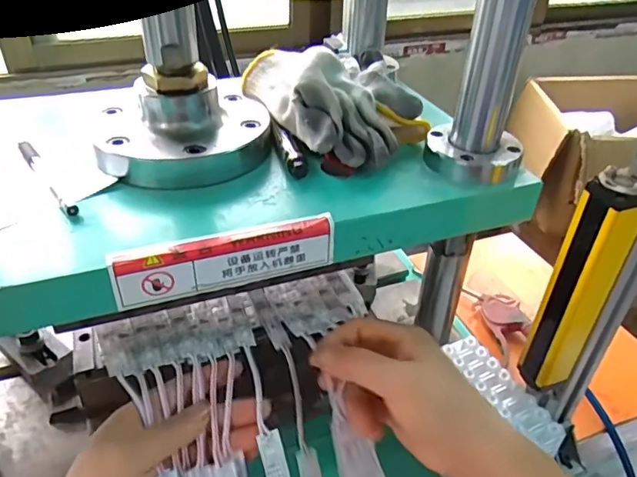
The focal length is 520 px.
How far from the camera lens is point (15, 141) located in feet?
1.383

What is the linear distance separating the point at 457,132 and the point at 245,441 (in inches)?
11.07

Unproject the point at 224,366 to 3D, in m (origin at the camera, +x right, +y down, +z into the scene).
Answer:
(-0.068, 0.093, 0.376)

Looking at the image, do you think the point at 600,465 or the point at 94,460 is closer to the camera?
the point at 94,460

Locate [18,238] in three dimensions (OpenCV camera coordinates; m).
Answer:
(-0.205, 0.000, 0.356)

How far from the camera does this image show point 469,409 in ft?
1.050

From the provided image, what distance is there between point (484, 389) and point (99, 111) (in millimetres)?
402

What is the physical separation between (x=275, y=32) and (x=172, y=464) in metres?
0.994

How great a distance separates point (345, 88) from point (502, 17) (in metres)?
0.130

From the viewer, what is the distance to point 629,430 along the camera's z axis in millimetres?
594

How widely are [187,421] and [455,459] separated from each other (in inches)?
6.82

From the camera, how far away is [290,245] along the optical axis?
1.169ft

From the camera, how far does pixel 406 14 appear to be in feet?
4.057

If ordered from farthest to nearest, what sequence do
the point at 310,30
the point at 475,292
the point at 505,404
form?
the point at 310,30, the point at 475,292, the point at 505,404

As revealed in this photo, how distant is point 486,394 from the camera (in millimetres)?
442

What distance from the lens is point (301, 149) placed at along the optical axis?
0.414 meters

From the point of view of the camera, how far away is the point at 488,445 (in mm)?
312

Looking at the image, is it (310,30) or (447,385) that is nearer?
(447,385)

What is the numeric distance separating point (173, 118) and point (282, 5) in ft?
2.631

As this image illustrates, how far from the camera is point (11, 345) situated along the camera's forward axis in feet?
1.629

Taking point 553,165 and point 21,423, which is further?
point 553,165

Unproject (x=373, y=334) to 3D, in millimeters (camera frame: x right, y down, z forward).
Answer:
(39, 68, 371)

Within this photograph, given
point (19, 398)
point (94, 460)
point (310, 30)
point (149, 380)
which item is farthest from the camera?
point (310, 30)
